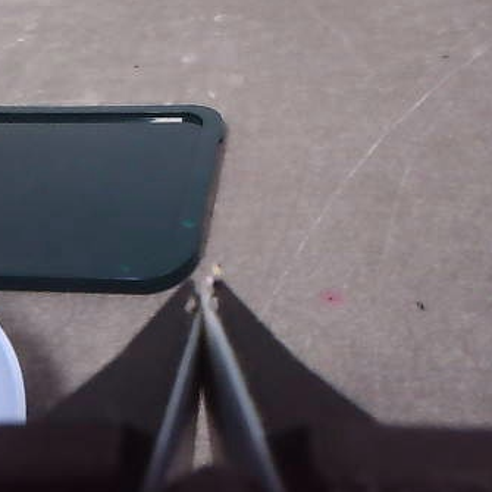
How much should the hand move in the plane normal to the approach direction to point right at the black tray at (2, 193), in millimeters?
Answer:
left by 109 mm, then down by 71 mm
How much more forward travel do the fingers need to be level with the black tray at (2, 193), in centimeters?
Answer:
22.7 cm
